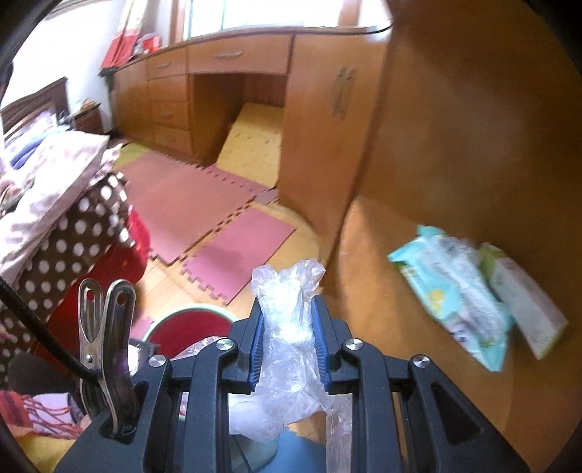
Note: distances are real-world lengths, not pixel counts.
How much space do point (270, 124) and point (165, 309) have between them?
1078 mm

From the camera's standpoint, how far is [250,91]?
117.0cm

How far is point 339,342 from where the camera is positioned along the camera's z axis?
8.4 cm

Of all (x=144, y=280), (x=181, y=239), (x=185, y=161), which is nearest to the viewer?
(x=144, y=280)

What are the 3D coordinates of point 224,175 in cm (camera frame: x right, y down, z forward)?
(-38.5, -39.3, 121.8)

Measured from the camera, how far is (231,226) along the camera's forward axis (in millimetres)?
953

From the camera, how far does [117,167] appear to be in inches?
48.89

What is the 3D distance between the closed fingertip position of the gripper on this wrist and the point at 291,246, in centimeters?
79.4

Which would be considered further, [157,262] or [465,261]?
[157,262]

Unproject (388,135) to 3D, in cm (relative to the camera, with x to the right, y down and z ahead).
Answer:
(15.4, -17.1, 30.2)

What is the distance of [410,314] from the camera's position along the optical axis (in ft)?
0.777

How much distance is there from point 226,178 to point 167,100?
0.658 meters

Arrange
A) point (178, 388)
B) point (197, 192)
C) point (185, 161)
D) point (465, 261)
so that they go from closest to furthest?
point (178, 388) → point (465, 261) → point (197, 192) → point (185, 161)

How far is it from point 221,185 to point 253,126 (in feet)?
1.334

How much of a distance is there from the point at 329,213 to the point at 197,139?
92.2 cm

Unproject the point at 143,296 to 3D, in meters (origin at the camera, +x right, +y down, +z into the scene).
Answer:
(-0.536, 0.193, 0.671)

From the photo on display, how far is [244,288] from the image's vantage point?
76.4 cm

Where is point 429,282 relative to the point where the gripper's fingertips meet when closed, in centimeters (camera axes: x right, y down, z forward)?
(16.9, 1.1, 10.7)

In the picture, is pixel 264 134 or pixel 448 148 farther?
pixel 264 134

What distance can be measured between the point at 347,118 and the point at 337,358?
0.603 metres

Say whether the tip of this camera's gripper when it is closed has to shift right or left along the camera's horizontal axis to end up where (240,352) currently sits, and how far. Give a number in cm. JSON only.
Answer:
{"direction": "left", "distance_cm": 2.1}

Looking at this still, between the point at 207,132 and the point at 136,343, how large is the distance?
1.249 m

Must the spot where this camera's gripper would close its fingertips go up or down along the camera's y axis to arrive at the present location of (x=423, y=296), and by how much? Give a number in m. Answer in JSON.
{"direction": "down", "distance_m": 0.030}

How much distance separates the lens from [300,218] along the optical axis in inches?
41.15

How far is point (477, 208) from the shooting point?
275 mm

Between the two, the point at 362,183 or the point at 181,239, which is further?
the point at 181,239

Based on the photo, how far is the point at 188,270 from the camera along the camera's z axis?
30.63 inches
